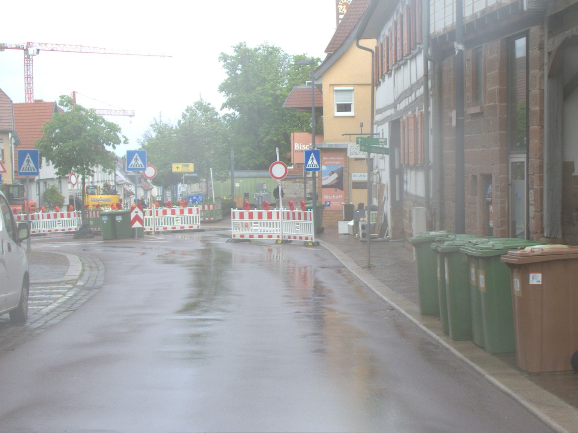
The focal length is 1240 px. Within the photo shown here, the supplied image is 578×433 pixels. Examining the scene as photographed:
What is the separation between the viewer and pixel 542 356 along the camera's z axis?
1036cm

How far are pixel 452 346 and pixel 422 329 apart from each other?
71.1 inches

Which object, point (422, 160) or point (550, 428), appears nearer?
point (550, 428)

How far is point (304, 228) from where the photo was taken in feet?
126

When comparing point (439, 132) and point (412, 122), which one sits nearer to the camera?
point (439, 132)

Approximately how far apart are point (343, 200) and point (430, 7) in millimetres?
23787

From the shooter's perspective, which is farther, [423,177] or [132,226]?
[132,226]

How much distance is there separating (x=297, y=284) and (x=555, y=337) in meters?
29.1

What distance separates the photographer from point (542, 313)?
10.4 meters

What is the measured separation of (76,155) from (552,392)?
129 ft

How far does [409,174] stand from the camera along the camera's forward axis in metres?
37.2

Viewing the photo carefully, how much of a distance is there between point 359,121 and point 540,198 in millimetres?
30953

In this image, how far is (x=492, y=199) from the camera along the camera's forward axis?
23.8 meters

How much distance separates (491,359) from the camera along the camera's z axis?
11748mm

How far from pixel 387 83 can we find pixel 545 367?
107 ft

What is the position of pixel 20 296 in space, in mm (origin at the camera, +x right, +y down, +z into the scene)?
(-3274, 967, 15048)

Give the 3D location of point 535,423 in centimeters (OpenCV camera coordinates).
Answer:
(171, 143, 866)

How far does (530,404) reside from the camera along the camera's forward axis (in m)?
9.25

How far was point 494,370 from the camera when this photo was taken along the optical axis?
455 inches

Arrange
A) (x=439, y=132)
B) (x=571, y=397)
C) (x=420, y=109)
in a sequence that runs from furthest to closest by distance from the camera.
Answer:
(x=420, y=109), (x=439, y=132), (x=571, y=397)

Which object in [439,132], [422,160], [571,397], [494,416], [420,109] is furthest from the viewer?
[420,109]

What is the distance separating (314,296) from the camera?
4392cm

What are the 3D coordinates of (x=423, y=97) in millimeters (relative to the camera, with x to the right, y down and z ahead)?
(3357, -2957, 30878)
